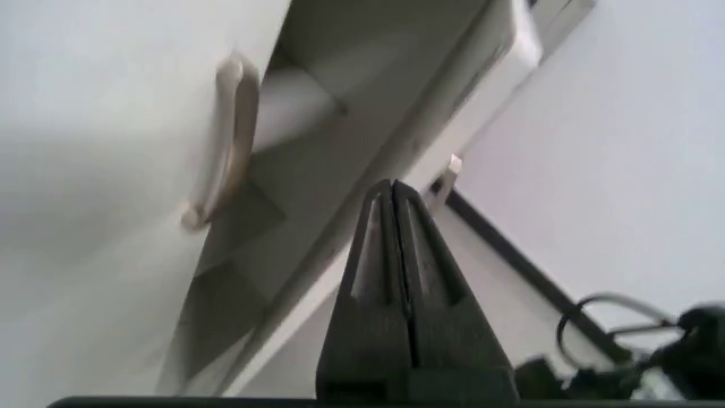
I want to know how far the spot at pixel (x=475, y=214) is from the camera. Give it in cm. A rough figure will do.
108

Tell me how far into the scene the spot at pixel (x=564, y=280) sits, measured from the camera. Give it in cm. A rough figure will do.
99

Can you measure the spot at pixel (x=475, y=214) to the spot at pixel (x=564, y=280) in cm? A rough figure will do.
29

